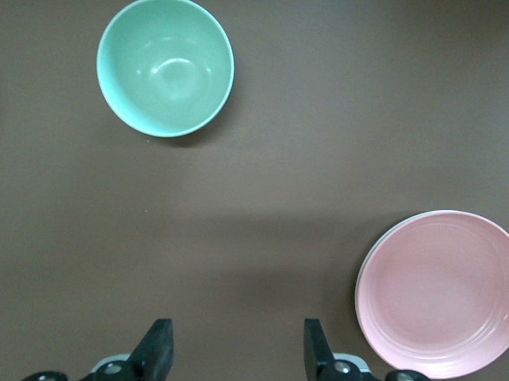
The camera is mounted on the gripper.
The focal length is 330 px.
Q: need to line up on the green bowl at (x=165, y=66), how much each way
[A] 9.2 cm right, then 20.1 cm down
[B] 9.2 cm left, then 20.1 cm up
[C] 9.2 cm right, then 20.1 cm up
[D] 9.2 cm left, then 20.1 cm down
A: B
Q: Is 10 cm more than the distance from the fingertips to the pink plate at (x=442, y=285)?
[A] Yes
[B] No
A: B
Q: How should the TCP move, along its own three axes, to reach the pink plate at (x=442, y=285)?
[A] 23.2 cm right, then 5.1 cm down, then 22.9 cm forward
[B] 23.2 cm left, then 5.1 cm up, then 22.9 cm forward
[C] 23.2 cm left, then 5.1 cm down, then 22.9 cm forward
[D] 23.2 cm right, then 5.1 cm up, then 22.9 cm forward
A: A
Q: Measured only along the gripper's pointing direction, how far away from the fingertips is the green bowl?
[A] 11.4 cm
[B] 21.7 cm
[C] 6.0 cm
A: B
